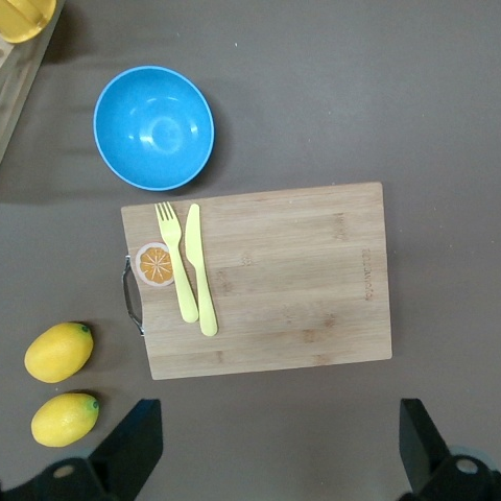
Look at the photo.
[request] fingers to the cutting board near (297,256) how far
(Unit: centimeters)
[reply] 36.1
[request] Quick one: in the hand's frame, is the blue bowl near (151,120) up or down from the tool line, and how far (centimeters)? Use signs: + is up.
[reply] 19.5
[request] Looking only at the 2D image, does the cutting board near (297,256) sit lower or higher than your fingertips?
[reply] higher
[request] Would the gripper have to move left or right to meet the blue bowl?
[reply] left
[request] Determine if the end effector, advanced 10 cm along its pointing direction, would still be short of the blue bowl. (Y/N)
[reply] Y
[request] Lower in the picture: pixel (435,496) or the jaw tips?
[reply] pixel (435,496)
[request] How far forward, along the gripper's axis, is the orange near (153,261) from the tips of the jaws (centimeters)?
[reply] 35.4
